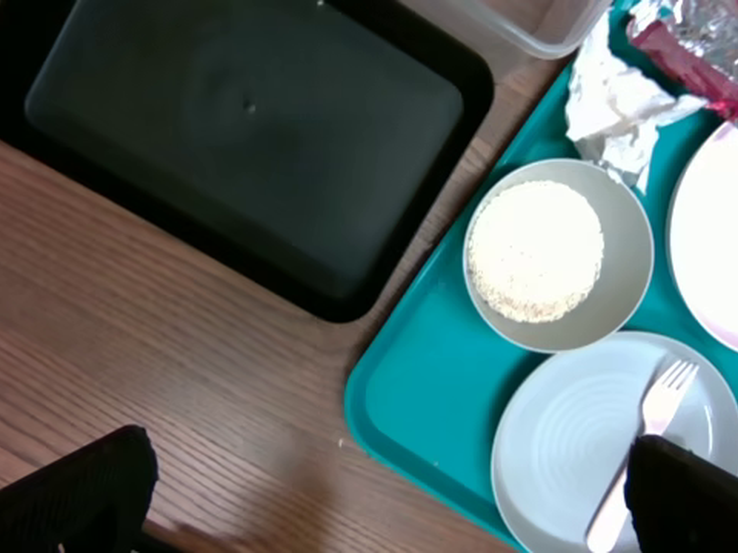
Input: What's the camera depth reading for the surface at (171, 175)? Answer in a sentence.
Output: The surface at (171, 175) sits 13.3 in from the camera.
Input: What's the depth to the surface at (414, 354)? Answer in a sentence.
Output: The surface at (414, 354) sits 13.9 in from the camera.
Input: What's the distance between the surface at (380, 509) and the surface at (171, 175)? Answer in a sentence.
Output: The direct distance between the surface at (380, 509) and the surface at (171, 175) works out to 11.0 in.
Input: In this picture, how far from the camera is the surface at (205, 311)? Answer in a sentence.
Output: From the lens, the surface at (205, 311) is about 13.8 in away.
